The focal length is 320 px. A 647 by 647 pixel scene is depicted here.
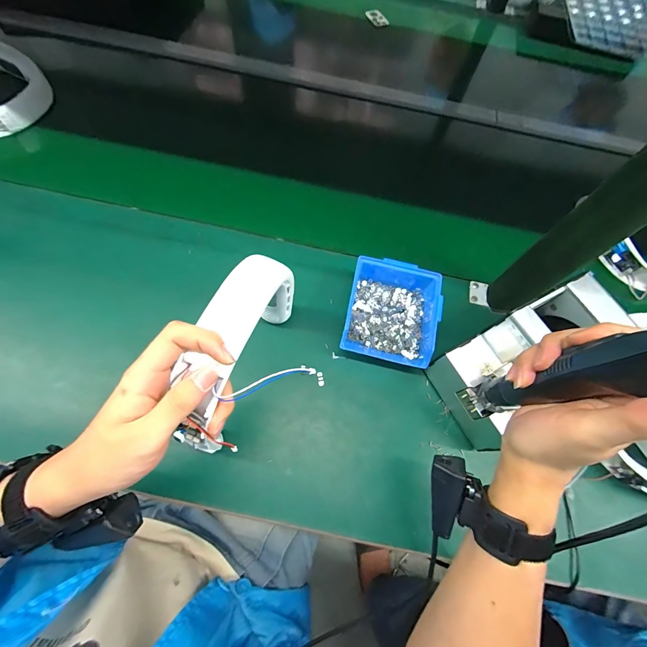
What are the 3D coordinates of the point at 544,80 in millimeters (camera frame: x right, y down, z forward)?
(651, -717, 954)

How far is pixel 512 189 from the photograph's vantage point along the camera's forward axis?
1.362 metres

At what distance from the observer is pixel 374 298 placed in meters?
0.496

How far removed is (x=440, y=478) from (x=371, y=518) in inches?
5.49

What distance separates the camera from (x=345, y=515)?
38.9 centimetres

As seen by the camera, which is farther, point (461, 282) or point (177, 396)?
point (461, 282)

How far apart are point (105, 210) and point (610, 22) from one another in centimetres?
133.0

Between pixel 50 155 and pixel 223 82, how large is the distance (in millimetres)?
1104

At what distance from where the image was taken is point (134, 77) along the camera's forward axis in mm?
1331

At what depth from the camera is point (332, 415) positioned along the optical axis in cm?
42.9

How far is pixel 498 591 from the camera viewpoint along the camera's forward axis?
10.04 inches

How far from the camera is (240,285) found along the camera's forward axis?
0.278 metres

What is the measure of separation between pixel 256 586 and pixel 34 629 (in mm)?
276

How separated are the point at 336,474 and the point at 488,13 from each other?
1.310 metres

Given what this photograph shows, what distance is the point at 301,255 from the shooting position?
1.711 feet

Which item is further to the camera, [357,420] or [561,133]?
[561,133]

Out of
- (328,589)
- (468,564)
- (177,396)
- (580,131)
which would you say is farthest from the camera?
(328,589)

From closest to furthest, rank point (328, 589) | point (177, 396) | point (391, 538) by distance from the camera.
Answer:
1. point (177, 396)
2. point (391, 538)
3. point (328, 589)

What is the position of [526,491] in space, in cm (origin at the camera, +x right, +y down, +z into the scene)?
(15.7, 13.0, 25.0)

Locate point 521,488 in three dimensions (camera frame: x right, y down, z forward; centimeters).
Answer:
(15.4, 12.9, 25.2)

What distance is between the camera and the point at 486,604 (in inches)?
10.09

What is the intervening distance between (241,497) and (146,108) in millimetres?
1772

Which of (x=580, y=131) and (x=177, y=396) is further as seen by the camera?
(x=580, y=131)
